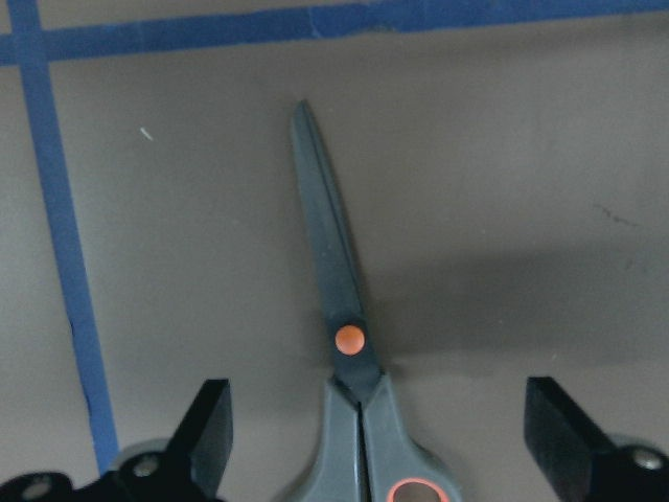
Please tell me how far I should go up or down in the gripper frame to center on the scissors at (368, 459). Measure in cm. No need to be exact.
2 down
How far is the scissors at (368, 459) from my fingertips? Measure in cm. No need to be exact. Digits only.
3
